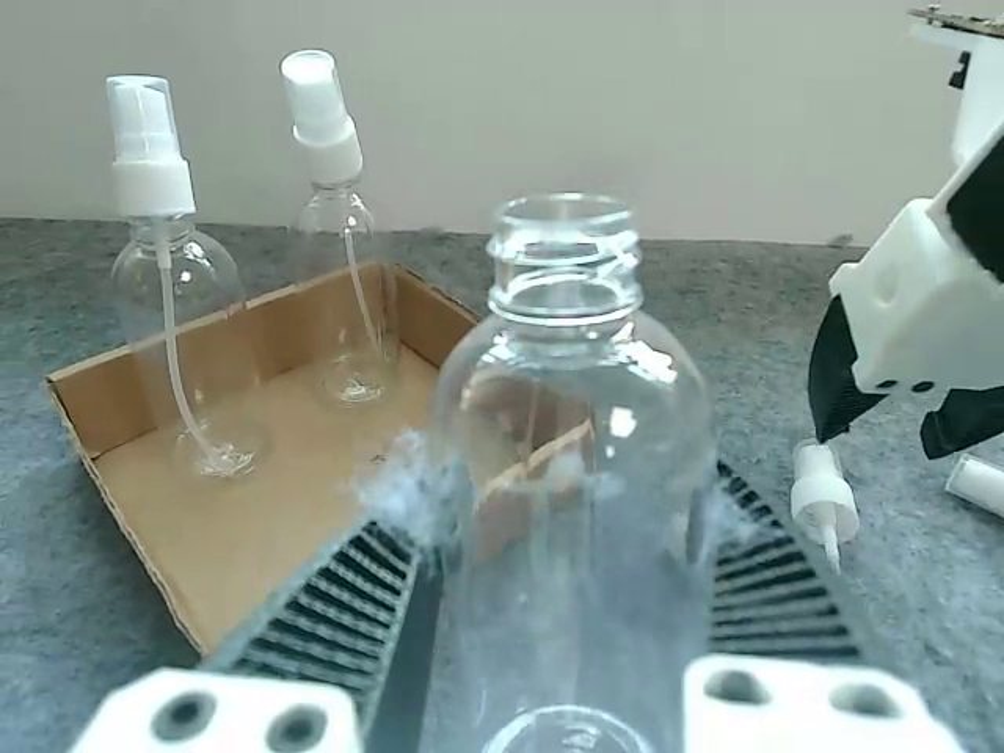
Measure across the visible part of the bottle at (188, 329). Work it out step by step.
Physical span ≈ 14.9 cm
Endpoints: (111, 77), (234, 476)
Apparent span = √((234 - 111)² + (476 - 77)²) = 418 px
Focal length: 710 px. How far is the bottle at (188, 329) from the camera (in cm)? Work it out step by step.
Depth = focal length · physical span / apparent span = 710 · 14.9 / 418 = 25.3 cm
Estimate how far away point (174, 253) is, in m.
0.236
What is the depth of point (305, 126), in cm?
24.4
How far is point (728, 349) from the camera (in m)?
0.370
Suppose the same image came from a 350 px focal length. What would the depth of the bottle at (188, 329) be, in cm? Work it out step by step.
Depth = focal length · physical span / apparent span = 350 · 14.9 / 418 = 12.5 cm
